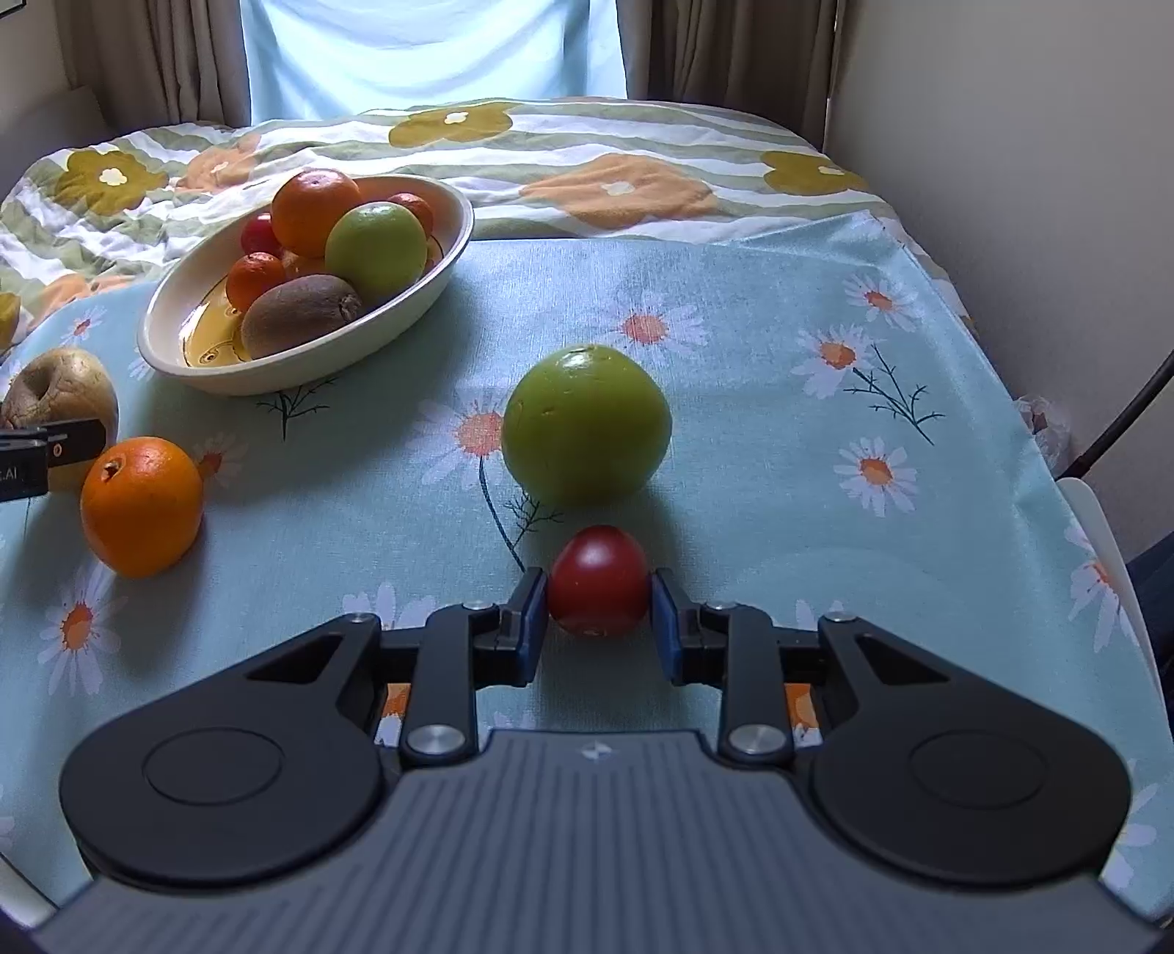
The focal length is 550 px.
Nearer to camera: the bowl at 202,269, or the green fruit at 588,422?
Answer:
green fruit
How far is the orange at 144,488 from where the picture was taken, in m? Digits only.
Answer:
0.147
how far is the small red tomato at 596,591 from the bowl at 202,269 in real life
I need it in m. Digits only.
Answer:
0.322
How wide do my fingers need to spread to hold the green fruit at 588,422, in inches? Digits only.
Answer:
2.1
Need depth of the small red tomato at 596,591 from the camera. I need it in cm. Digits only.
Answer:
13.2
